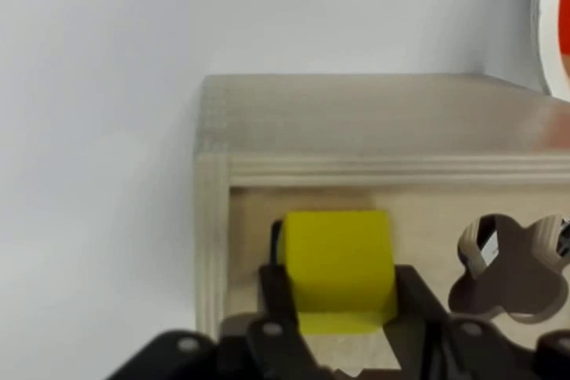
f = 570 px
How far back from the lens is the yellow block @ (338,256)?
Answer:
16.0 cm
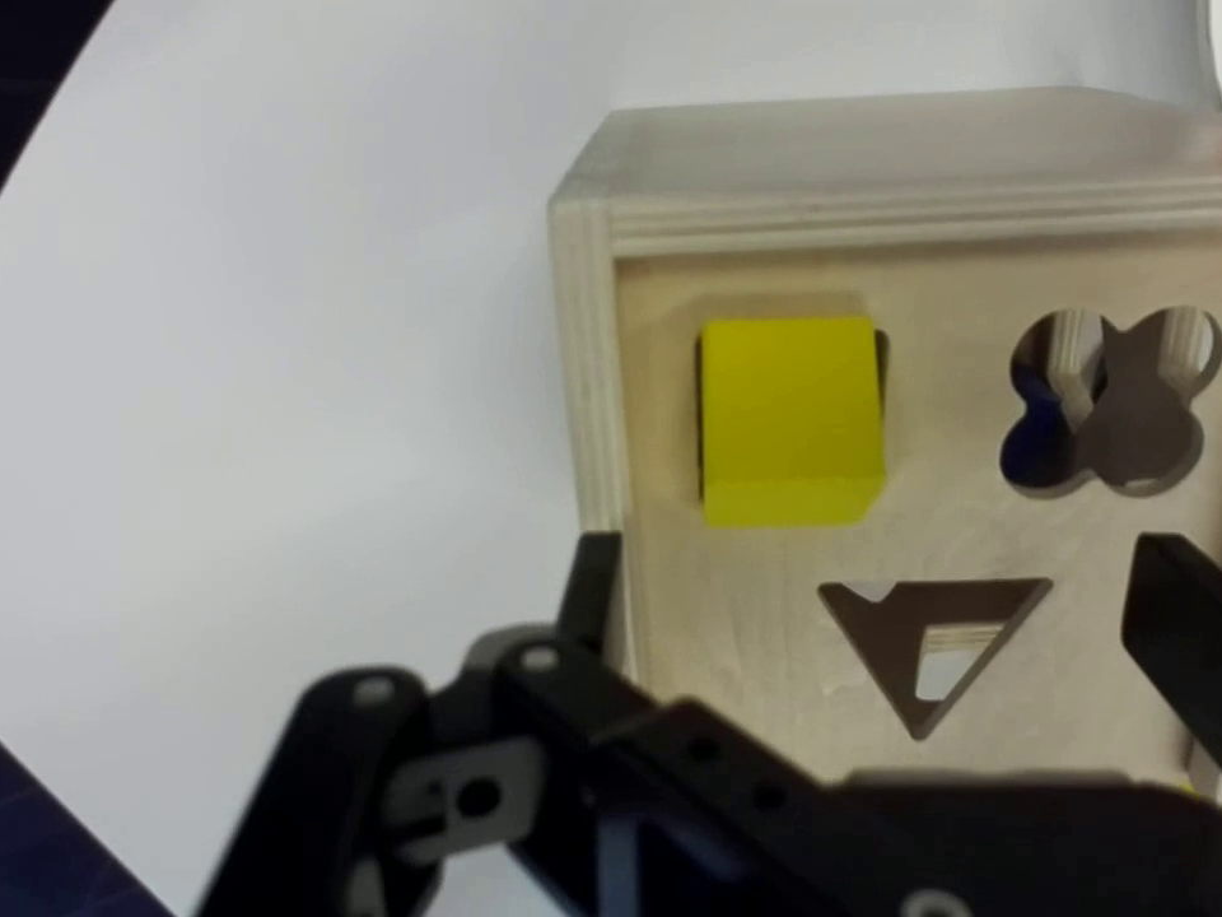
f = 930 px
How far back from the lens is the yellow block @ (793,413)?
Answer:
15.9 cm
